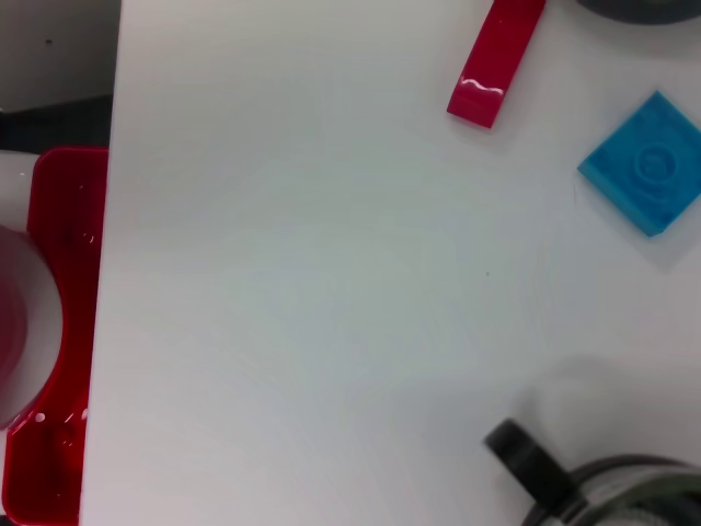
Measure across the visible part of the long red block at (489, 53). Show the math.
Physical size ≈ 1.6 cm
Edge pixels: (473, 46), (519, 66)
Size in pixels = √((519 - 473)² + (66 - 46)²) = 50 px
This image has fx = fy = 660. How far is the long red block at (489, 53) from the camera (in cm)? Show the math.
Distance from the camera = focal length × physical size / size in pixels = 660 × 1.6 / 50 = 21.1 cm
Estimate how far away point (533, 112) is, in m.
0.220
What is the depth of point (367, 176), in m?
0.219
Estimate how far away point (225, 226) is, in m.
0.219
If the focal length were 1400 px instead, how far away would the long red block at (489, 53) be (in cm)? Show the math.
Distance from the camera = focal length × physical size / size in pixels = 1400 × 1.6 / 50 = 44.8 cm
